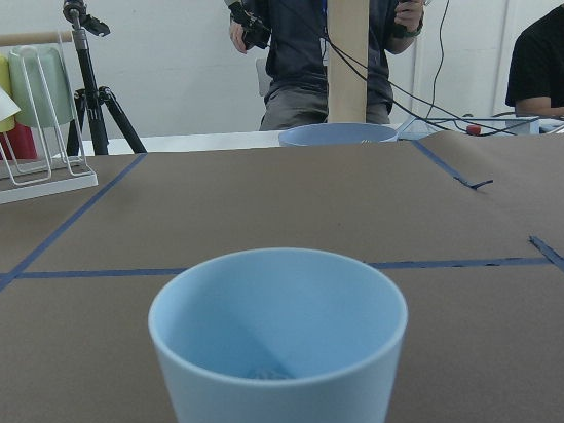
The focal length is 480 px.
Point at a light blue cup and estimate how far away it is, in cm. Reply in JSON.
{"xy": [277, 341], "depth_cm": 18.6}
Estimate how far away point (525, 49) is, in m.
1.513
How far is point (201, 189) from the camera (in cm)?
54.3
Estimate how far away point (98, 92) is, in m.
0.841
